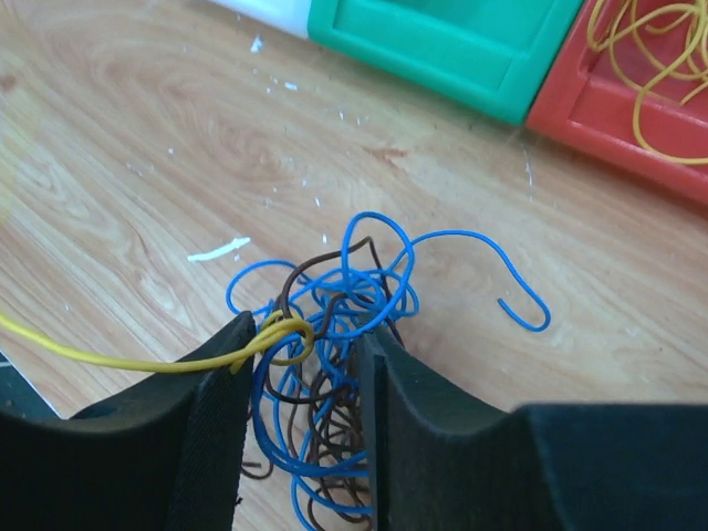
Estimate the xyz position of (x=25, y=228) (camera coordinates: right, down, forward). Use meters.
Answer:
(-0.189, -0.021, 0.260)

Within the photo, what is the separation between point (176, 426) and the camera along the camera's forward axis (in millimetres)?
71

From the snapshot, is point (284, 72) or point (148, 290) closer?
point (148, 290)

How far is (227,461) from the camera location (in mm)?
108

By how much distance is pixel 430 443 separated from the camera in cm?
5.4

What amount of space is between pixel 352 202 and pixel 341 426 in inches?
4.36

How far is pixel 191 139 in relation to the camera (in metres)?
0.27

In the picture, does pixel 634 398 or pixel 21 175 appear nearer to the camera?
pixel 634 398

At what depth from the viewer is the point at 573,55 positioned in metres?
0.19

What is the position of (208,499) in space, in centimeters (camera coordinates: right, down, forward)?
(-2.9, 4.6, 9.1)

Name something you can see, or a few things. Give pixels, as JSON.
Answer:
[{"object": "yellow cable", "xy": [83, 355]}]

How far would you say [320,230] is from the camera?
23.9cm

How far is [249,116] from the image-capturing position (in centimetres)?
27.0

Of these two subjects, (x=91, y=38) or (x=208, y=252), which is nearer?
(x=208, y=252)

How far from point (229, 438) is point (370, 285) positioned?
0.10 meters

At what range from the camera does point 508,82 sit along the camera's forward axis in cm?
21.1

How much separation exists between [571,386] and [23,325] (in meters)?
0.27

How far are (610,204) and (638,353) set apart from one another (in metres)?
0.07
